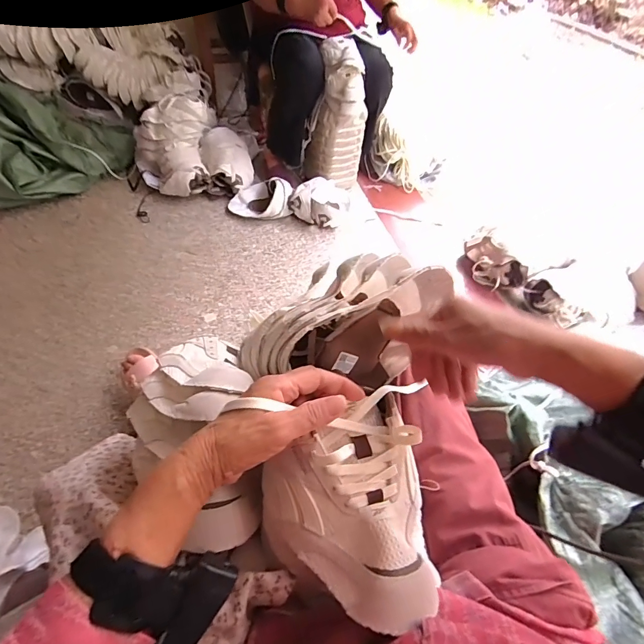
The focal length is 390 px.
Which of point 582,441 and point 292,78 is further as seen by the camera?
point 292,78

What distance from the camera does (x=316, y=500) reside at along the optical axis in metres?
0.32

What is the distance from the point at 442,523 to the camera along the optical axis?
0.39m

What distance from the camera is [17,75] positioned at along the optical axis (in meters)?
1.40

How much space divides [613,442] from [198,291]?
1027mm

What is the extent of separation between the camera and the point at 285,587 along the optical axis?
0.33m

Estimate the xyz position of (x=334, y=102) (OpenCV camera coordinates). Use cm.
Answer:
(4.1, -69.5, 124.2)

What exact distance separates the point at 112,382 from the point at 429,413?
0.78m

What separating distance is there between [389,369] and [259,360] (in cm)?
15.8

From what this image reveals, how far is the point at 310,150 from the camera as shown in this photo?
1.42 metres

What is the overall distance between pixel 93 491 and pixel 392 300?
0.38 m

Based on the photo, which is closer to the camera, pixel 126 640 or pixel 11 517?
pixel 126 640

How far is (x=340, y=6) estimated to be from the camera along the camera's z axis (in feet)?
4.44

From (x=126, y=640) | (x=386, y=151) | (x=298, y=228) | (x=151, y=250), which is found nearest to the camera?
(x=126, y=640)

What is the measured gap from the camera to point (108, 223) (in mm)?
1274

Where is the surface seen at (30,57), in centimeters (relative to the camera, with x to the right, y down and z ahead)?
(-102.4, -92.8, 137.8)

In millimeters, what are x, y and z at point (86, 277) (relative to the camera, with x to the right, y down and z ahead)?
(-674, -126, 1123)

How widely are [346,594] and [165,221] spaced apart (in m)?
1.27

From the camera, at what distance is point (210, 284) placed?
1.14m

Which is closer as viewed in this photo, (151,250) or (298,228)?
(151,250)

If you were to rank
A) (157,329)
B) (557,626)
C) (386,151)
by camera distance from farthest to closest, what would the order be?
(386,151) → (157,329) → (557,626)

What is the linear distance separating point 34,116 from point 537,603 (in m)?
1.74

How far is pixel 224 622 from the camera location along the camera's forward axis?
1.034 feet
